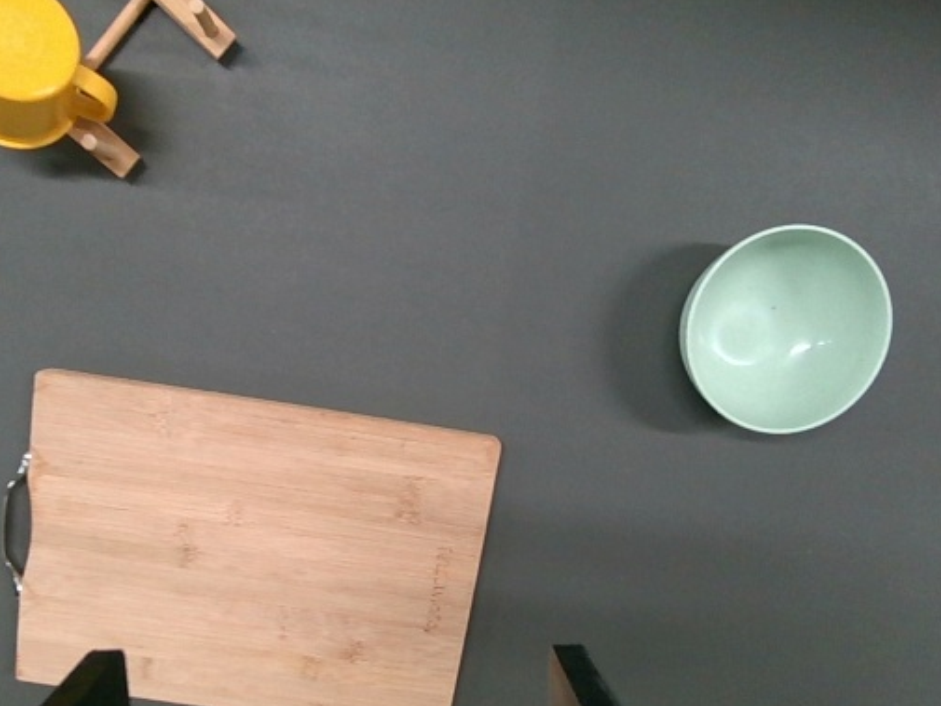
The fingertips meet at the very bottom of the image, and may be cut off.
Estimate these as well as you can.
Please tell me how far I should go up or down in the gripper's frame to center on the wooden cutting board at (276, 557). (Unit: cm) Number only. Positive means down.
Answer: 6.9
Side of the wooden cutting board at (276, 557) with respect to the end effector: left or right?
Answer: left
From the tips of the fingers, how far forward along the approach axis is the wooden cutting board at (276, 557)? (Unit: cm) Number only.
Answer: 35.8
